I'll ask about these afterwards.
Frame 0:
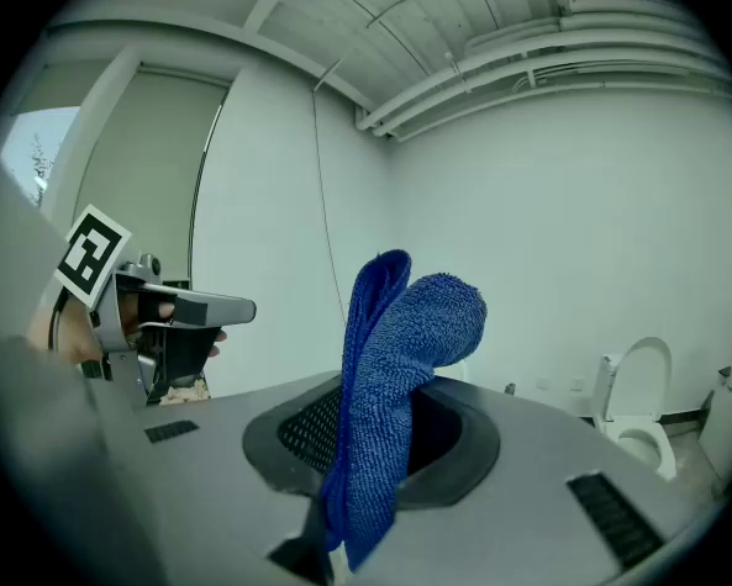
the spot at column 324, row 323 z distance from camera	1.213 m
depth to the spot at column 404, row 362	0.078 m
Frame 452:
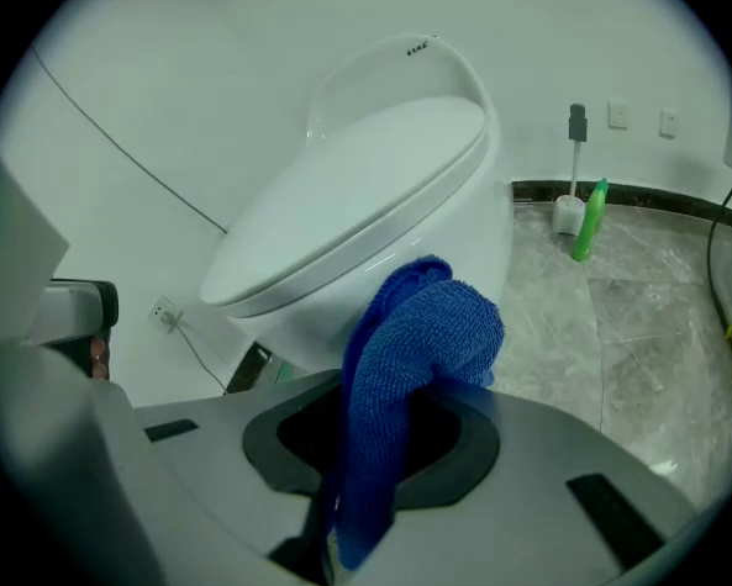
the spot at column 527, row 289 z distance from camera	0.391 m
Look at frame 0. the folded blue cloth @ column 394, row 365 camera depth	0.078 m
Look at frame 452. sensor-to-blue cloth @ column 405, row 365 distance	0.072 m
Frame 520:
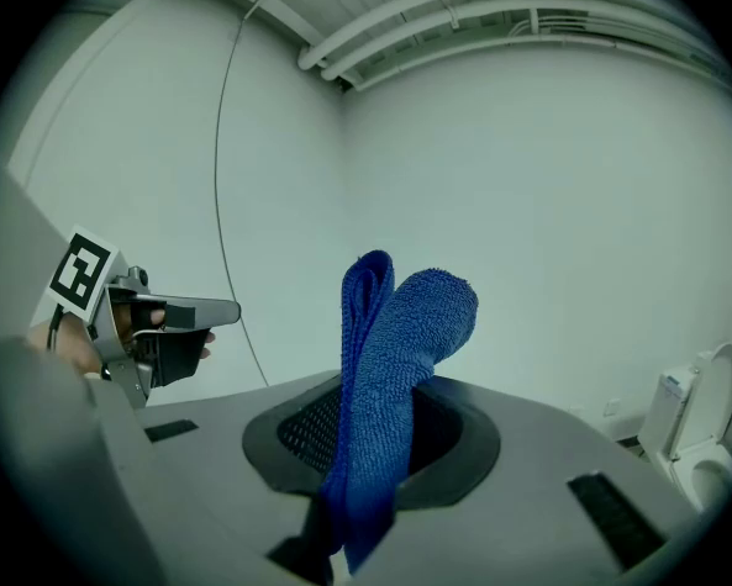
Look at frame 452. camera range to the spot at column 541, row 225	0.461 m
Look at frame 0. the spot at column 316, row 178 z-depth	1.110 m
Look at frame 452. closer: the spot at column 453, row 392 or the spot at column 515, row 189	The spot at column 453, row 392
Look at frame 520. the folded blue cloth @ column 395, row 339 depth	0.080 m
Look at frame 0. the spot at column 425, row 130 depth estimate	1.279 m
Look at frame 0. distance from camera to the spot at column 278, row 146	0.899 m
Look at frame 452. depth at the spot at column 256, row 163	0.607 m
